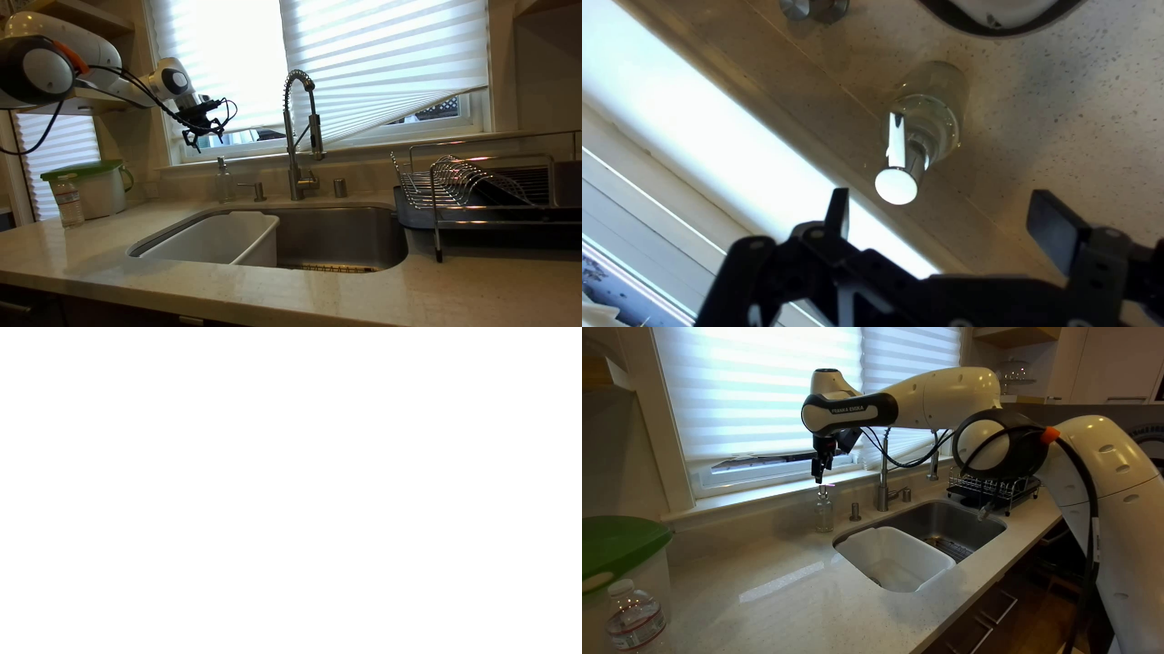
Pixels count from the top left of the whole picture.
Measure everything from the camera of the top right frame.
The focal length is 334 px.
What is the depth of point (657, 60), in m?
0.243
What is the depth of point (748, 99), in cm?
26.1
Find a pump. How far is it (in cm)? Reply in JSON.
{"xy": [897, 187], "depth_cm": 20.8}
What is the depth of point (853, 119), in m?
0.373
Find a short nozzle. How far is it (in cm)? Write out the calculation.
Location: (897, 140)
Edges: (895, 113), (895, 166)
Span in pixels = 166 − 113 = 53 px
Real span ≈ 3.3 cm
Depth = focal length × real span ÷ span in pixels = 334 × 3.3 ÷ 53 = 20.8 cm
